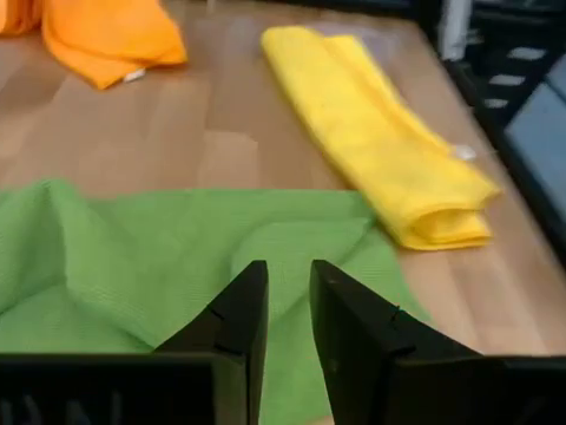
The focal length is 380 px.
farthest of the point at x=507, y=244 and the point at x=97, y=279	the point at x=507, y=244
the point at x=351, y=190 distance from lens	12 inches
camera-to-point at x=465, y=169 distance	13 inches
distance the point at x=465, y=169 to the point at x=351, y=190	4 inches
